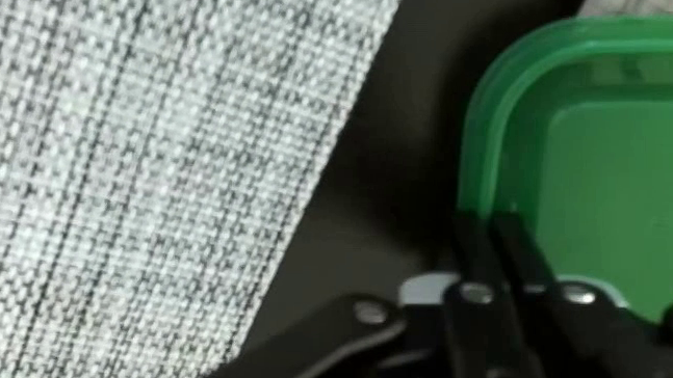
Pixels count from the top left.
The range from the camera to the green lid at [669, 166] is 0.165 metres.
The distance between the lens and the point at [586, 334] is 0.115 metres.
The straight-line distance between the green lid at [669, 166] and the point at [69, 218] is 0.125 metres.
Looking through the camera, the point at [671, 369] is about 0.099 metres away.
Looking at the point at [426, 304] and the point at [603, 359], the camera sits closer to the point at [603, 359].
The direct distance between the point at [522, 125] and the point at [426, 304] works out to 0.045 metres.
